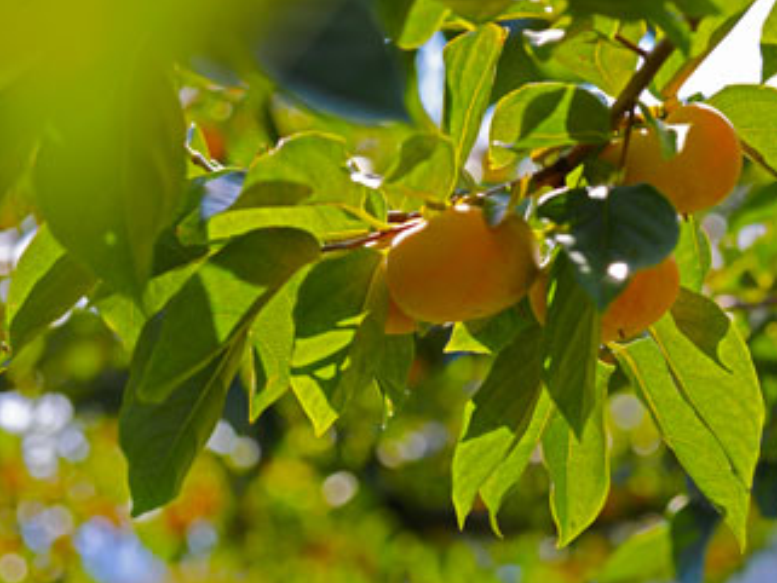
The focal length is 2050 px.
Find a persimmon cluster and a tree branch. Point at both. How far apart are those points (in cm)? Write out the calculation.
Persimmon cluster: pixel (509, 247), depth ≈ 81.9 cm
Tree branch: pixel (640, 81), depth ≈ 82.6 cm
Gap across the image ≈ 8.6 cm
Depth gap = 82.6 − 81.9 = 0.7 cm
Distance = √(gap across the image² + depth gap²) = √(8.6² + 0.7²) = 8.6 cm
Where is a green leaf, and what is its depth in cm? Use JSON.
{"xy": [703, 400], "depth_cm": 90.5}
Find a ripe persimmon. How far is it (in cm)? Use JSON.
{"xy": [461, 267], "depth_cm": 80.8}
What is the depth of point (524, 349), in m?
0.877
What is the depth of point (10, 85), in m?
0.690
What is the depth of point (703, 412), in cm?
90.5
